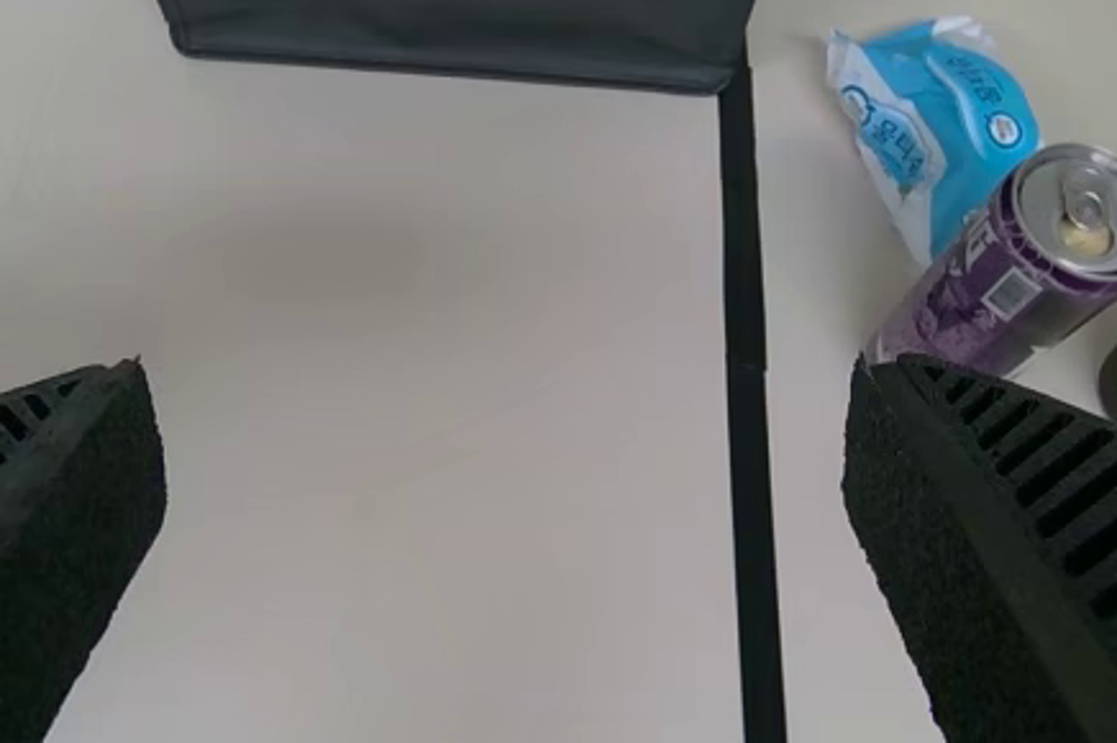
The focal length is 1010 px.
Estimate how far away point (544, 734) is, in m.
0.400
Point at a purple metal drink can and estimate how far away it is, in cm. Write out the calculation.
Pixel: (1067, 234)
Edge pixels: (963, 229), (1076, 330)
Size in the image = √((1076 − 963)² + (330 − 229)²) = 152 px
Real size ≈ 5.3 cm
Distance from the camera = focal length × real size / size in the image = 1010 × 5.3 / 152 = 35.2 cm
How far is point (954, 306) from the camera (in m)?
0.392
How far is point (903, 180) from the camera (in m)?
0.499
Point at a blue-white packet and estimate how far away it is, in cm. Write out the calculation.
Pixel: (941, 116)
Edge pixels: (864, 156), (1013, 81)
Size in the image = √((1013 − 864)² + (156 − 81)²) = 167 px
Real size ≈ 7.7 cm
Distance from the camera = focal length × real size / size in the image = 1010 × 7.7 / 167 = 46.6 cm
